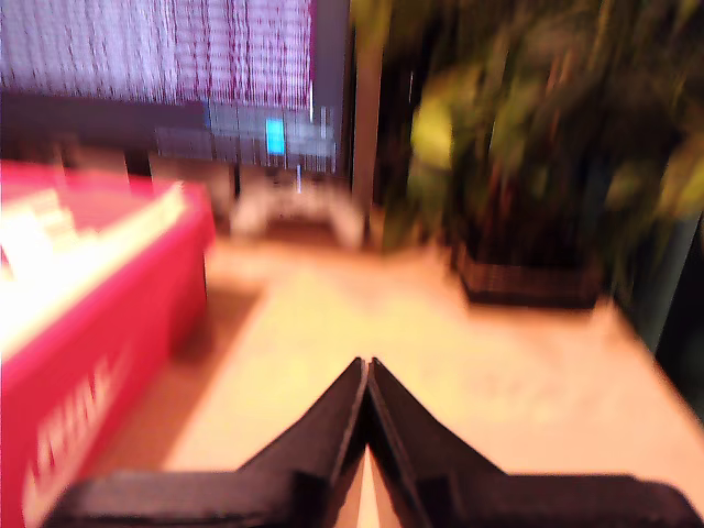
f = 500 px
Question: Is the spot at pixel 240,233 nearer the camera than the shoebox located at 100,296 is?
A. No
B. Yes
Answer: A

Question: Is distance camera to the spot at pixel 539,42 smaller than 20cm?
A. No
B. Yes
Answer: A

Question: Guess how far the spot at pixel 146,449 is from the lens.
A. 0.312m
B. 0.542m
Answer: A

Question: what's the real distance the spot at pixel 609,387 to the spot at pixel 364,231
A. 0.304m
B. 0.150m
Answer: A

